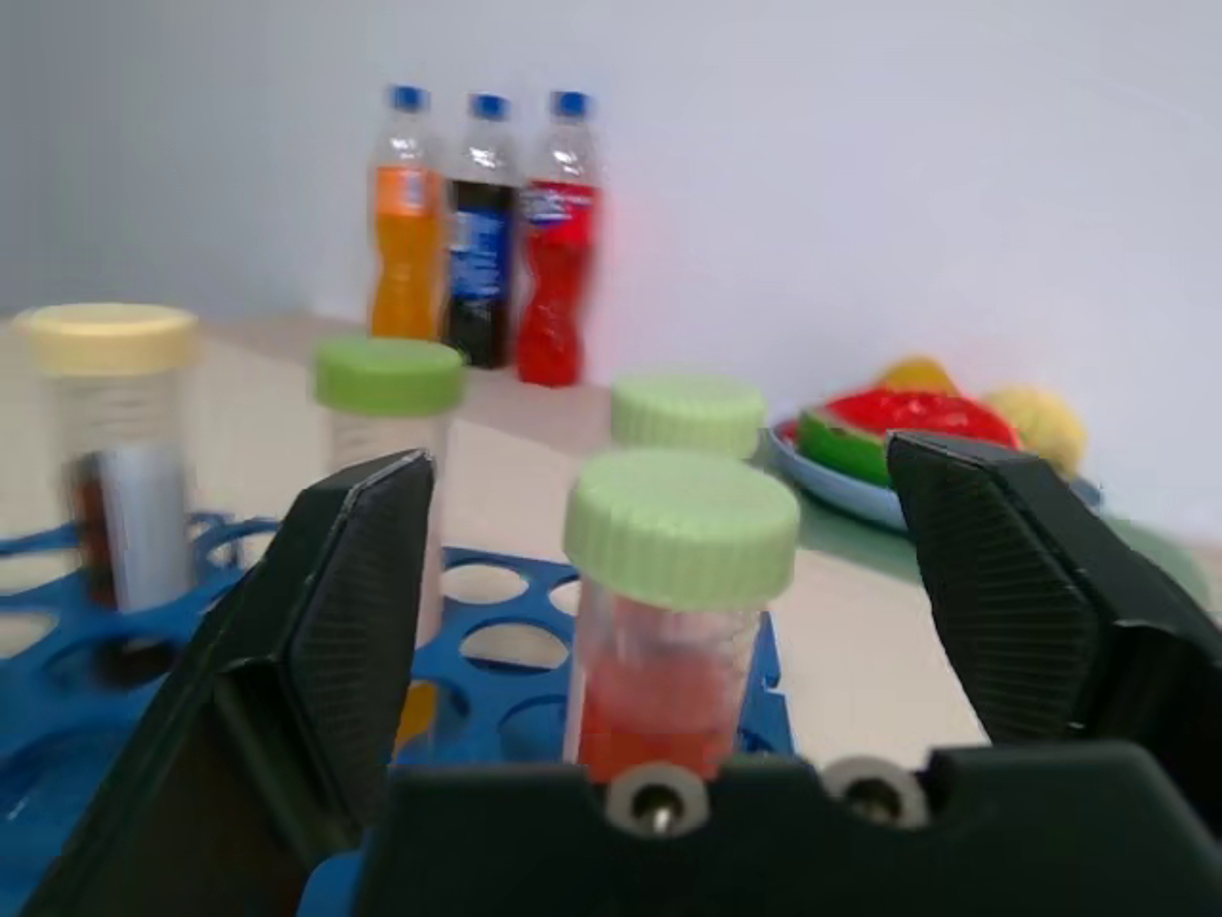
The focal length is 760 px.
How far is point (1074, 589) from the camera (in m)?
0.065
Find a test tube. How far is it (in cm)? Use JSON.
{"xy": [111, 362], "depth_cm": 17.9}
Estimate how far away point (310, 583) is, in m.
0.067
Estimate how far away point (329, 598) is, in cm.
6.8
